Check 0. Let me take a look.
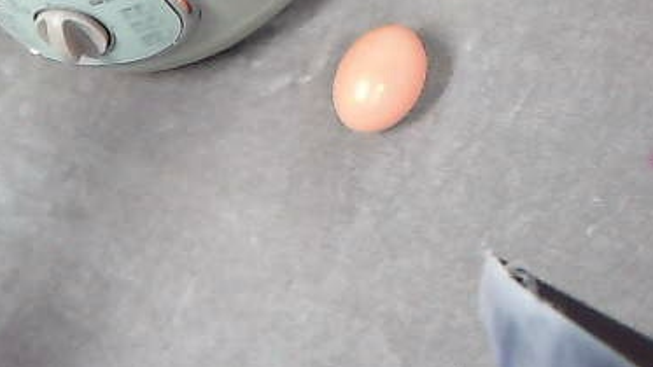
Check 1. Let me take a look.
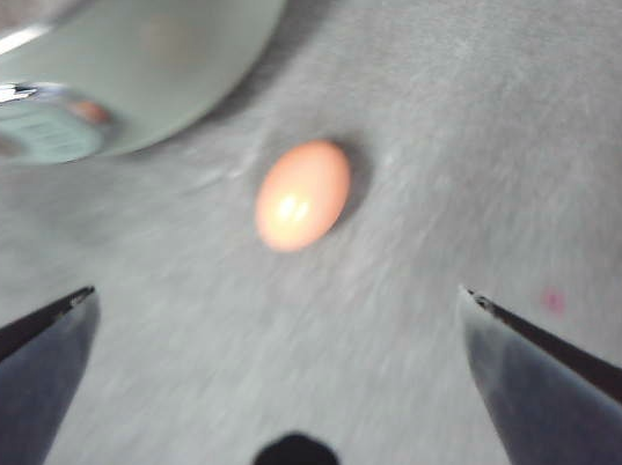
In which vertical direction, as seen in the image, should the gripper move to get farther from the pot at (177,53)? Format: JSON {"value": "down"}
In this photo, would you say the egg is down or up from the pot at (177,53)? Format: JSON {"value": "down"}
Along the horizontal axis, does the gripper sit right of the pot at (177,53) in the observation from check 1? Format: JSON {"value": true}
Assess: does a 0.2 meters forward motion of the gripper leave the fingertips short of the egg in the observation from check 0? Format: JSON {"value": true}
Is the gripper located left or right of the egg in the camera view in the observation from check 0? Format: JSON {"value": "left"}
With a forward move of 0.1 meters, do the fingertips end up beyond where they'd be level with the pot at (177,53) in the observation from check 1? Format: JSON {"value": false}
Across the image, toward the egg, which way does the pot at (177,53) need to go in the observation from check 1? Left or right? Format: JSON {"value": "right"}
